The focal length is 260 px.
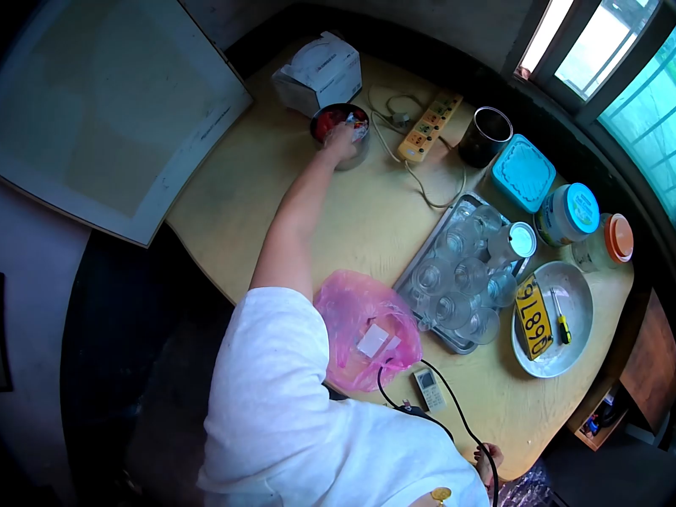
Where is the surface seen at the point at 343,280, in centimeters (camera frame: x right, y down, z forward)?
(1.2, 5.7, 55.6)

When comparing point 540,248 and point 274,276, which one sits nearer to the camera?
point 274,276

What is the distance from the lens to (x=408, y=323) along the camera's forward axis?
499mm

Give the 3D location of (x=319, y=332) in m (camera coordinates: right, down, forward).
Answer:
(-0.017, 0.071, 0.228)

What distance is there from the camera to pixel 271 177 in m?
0.66

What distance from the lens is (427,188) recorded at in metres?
0.61

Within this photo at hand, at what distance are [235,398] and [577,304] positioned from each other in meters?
0.81

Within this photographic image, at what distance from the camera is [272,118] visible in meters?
0.67

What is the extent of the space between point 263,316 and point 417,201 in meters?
0.51

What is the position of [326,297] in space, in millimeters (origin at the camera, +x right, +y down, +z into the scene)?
(-25, 92, 540)

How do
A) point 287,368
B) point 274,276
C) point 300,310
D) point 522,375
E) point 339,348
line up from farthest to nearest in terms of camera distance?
point 522,375, point 339,348, point 274,276, point 300,310, point 287,368

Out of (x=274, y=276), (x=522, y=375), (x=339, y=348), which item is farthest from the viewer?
(x=522, y=375)

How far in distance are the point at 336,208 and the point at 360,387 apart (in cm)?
41.4

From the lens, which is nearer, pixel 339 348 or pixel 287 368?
pixel 287 368

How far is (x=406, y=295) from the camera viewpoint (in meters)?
0.60

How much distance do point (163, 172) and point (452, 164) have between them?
82.2 cm

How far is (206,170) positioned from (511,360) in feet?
3.27

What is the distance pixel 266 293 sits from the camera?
0.753 feet

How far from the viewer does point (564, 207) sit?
40.2 cm

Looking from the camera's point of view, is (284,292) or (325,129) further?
(325,129)

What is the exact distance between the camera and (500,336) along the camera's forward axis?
1.716ft

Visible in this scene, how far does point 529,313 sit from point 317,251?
545 millimetres

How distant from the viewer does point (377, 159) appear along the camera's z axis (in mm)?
627
